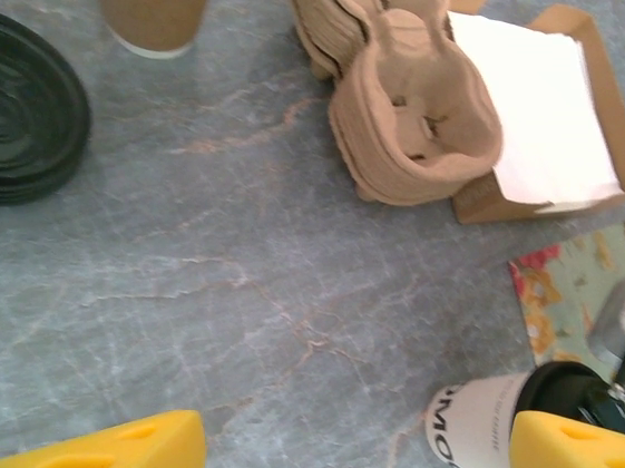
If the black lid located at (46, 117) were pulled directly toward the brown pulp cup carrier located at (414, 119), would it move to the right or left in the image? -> right
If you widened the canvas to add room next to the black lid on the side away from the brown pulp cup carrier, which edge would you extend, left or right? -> left
